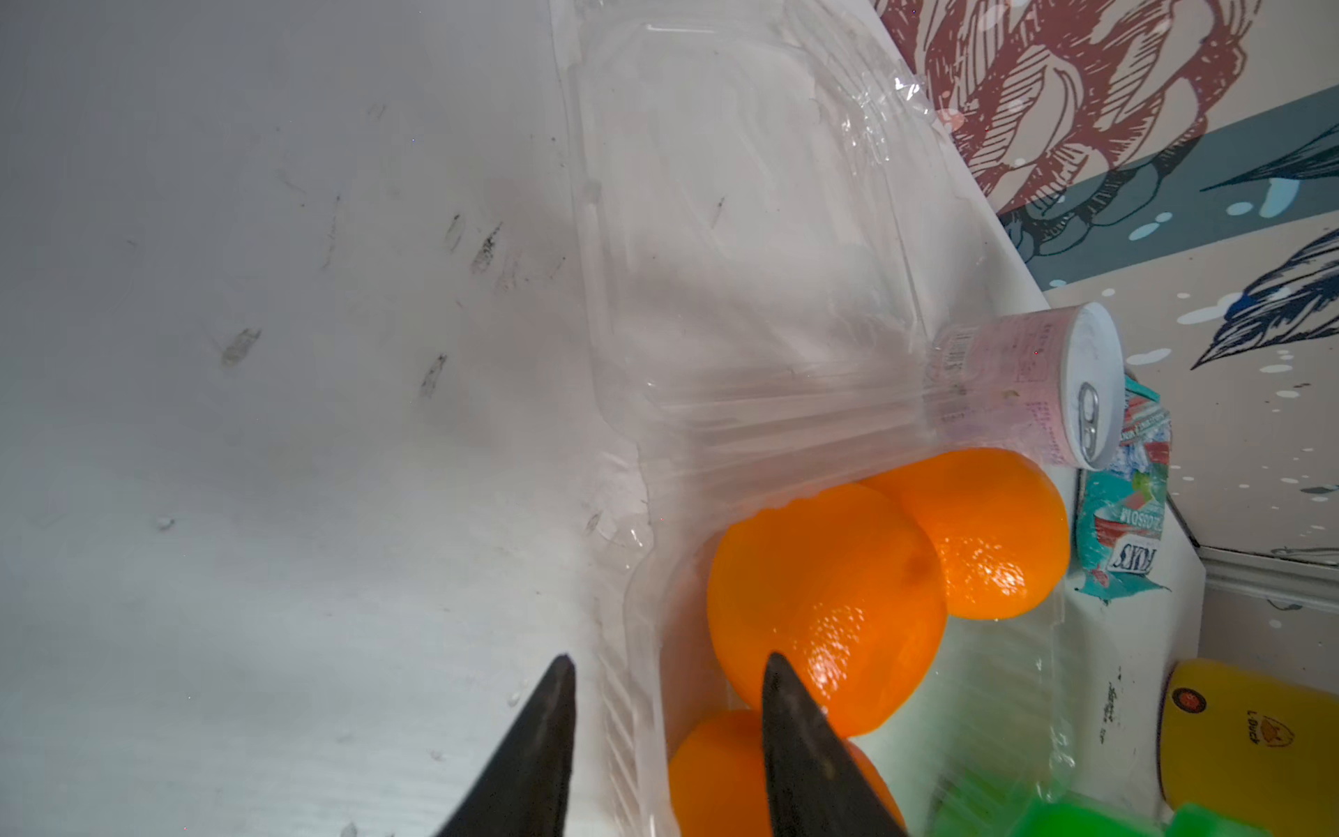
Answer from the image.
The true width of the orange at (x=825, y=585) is 2.7 in.
